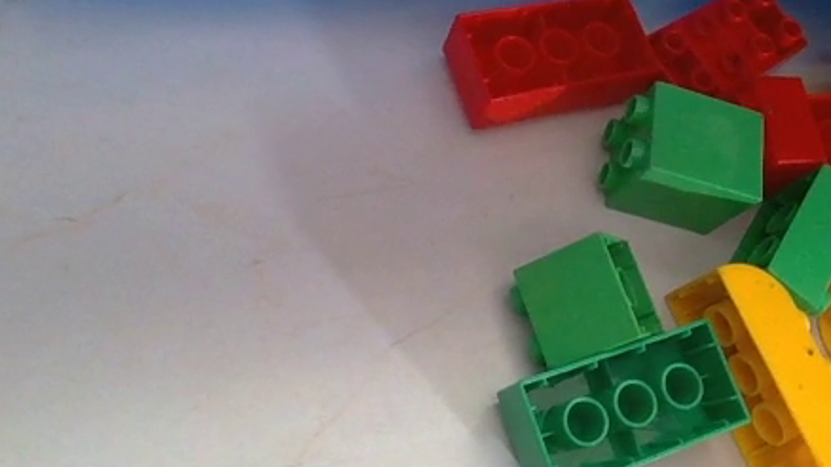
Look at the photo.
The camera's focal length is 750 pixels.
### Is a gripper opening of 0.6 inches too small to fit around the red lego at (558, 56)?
Yes

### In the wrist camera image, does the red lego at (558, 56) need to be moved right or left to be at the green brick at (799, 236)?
right

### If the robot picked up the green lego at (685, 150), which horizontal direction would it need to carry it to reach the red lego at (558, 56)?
left

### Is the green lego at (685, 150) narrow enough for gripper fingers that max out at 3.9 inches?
Yes

